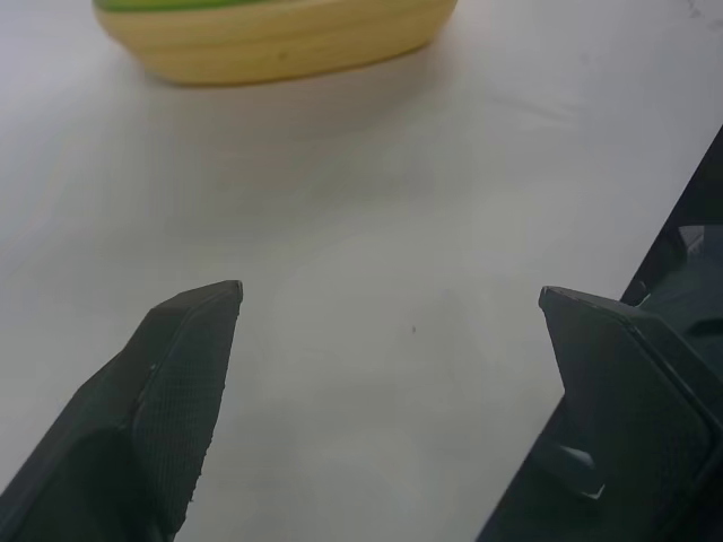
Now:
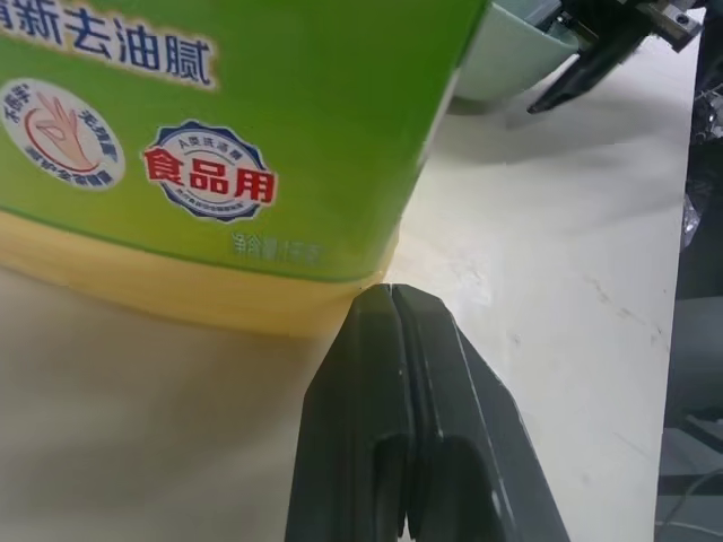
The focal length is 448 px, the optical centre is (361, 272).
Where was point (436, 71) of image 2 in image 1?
out of view
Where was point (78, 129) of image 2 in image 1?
out of view
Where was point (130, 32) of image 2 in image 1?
out of view
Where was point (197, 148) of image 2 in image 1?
out of view
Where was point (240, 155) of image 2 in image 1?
out of view
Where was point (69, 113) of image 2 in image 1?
out of view
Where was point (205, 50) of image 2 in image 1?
out of view
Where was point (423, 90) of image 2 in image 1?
out of view
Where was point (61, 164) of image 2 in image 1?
out of view
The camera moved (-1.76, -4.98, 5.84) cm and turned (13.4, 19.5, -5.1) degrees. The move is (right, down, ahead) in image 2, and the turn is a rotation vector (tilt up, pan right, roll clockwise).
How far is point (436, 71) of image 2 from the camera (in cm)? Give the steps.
In image 1: out of view, so can't triangulate
Depth by eye ≈ 6.5 cm
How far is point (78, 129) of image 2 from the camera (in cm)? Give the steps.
In image 1: out of view, so can't triangulate
Depth by eye ≈ 7.6 cm
